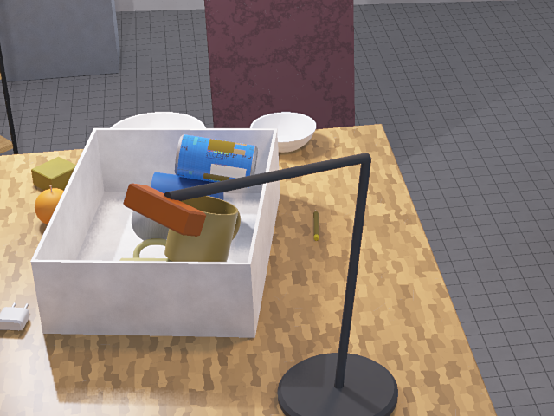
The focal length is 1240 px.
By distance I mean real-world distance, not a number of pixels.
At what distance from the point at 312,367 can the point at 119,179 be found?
59.7cm

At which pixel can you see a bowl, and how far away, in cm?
(287, 129), 223.7 cm

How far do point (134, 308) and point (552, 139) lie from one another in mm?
2343

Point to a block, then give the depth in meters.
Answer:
(53,174), 2.083 meters

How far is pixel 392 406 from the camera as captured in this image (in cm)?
155.8

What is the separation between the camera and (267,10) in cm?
324.0

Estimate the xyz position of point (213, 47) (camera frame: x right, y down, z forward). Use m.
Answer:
(-0.167, -0.422, 3.275)

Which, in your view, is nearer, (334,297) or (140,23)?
(334,297)

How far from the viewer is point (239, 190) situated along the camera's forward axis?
2059 millimetres

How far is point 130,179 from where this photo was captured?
2.07m

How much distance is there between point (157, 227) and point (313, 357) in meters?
0.32

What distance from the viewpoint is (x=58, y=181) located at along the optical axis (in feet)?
6.84

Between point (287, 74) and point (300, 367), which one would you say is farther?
point (287, 74)

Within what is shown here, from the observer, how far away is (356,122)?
393.6 centimetres

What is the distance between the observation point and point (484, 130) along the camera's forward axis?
385.3cm

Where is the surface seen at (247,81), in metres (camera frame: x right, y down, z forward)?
(-0.080, -0.340, 3.333)

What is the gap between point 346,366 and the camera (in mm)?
1625

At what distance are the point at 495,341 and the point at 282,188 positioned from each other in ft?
3.42
